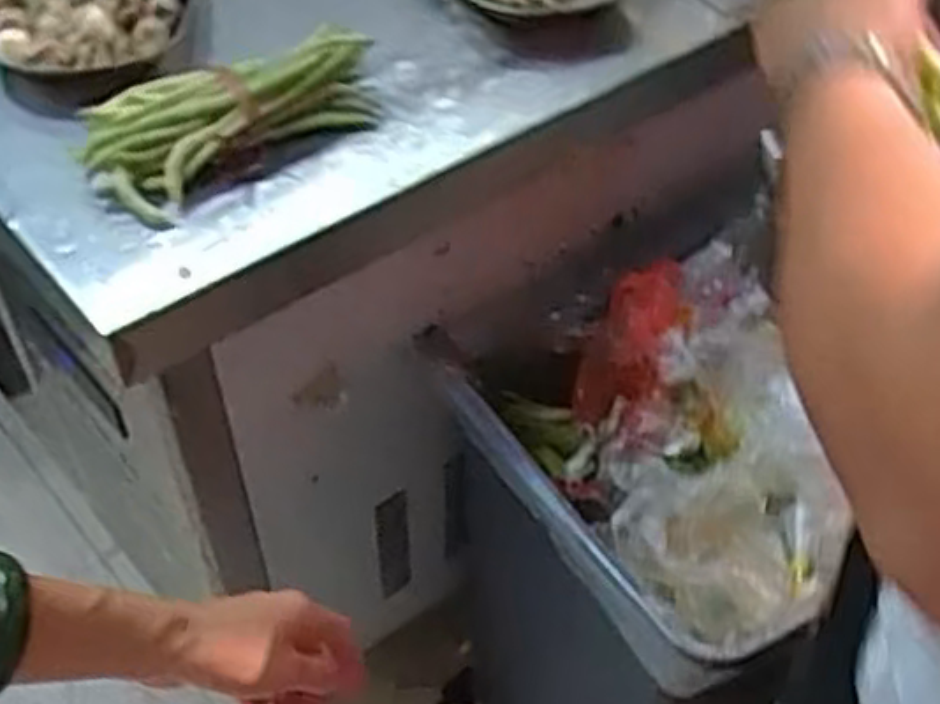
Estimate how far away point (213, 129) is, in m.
0.841
